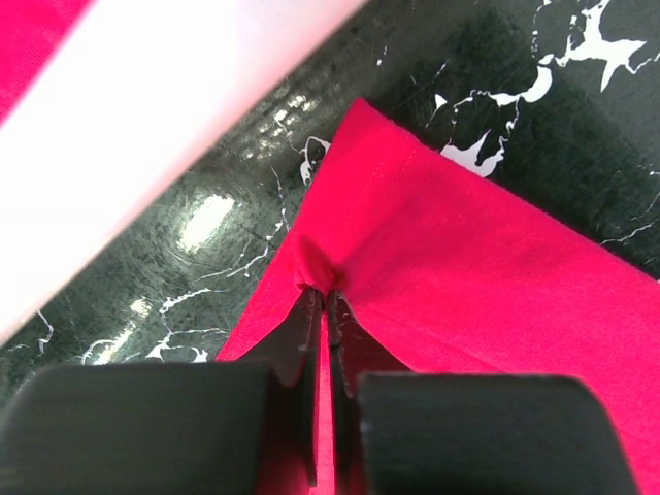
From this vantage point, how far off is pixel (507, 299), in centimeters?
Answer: 14.2 centimeters
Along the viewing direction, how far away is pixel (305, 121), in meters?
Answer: 0.134 meters
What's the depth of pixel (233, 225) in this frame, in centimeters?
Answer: 15.2 centimeters
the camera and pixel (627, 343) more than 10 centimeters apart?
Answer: yes
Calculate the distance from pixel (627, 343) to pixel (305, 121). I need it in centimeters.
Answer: 13.8 centimeters
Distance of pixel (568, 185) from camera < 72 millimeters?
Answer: no
